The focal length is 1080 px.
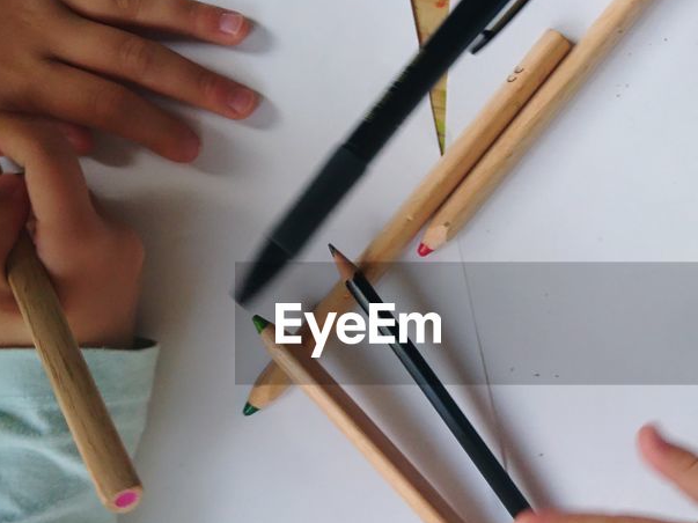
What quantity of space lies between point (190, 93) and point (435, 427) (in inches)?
7.1

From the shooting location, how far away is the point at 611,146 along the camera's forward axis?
0.46 meters

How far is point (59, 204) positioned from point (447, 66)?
0.18 metres

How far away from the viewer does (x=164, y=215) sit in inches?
19.5

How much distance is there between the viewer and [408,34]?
0.48 metres

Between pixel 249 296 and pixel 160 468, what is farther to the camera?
pixel 160 468

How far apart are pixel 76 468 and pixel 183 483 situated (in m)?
0.05

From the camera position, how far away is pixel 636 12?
0.46 m

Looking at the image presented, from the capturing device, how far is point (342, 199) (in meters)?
0.37

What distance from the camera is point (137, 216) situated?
1.63 ft

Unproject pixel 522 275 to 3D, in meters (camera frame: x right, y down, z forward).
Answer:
(0.08, 0.01, 0.47)

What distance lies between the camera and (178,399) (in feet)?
1.60

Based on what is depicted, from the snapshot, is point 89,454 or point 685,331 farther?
point 685,331

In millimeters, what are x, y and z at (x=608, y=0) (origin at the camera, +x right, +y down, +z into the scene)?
(112, -113, 465)

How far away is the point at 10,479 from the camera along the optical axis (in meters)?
0.47

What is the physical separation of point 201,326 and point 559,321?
16cm

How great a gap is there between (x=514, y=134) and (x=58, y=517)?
25 cm

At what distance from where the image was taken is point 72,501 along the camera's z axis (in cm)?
47

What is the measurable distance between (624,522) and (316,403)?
0.49 feet

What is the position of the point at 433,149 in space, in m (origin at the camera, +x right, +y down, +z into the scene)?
(0.04, -0.05, 0.48)

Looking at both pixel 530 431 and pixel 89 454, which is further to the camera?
pixel 530 431
